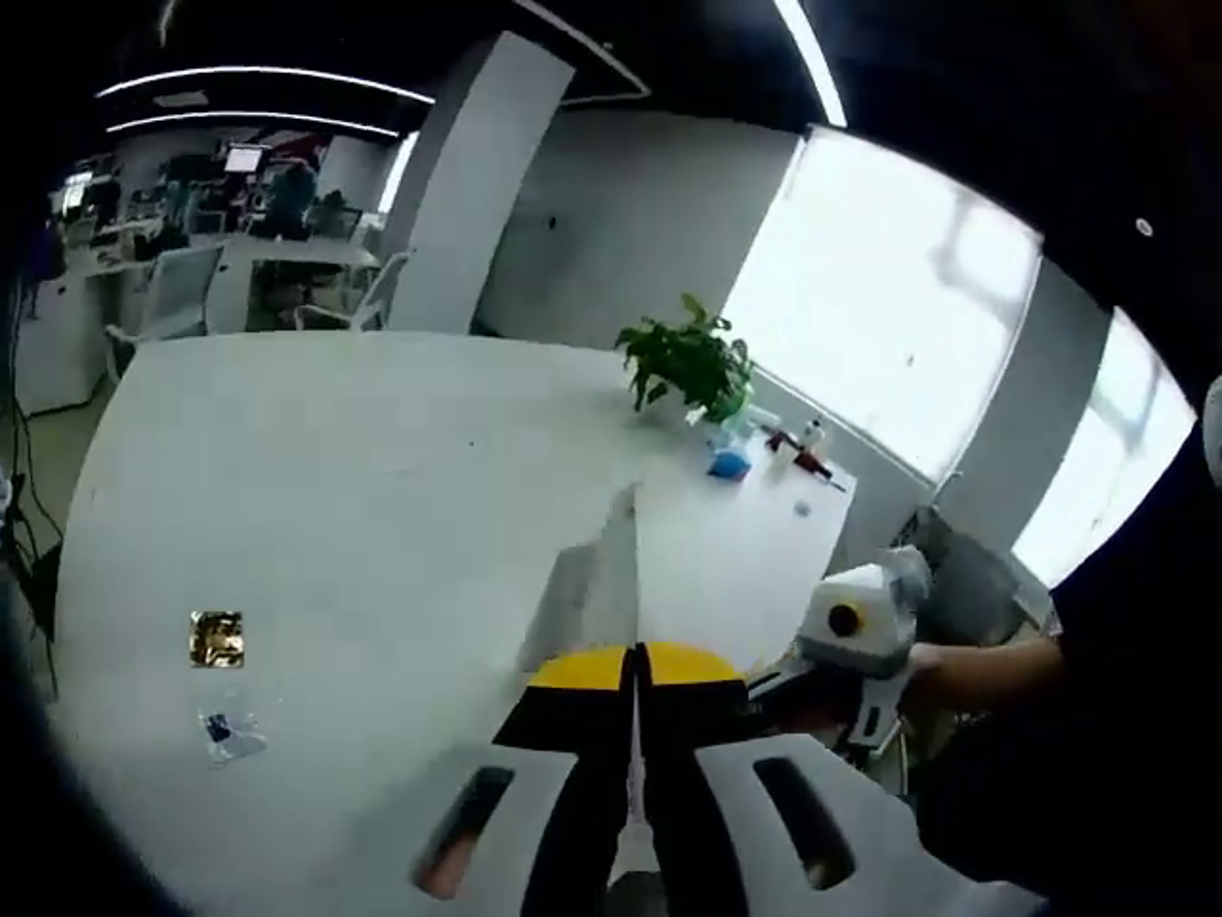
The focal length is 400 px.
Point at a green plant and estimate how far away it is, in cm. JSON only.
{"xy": [690, 358], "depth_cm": 101.2}
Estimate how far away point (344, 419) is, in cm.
56.3
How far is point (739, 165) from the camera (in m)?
2.161
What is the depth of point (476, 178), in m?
2.272
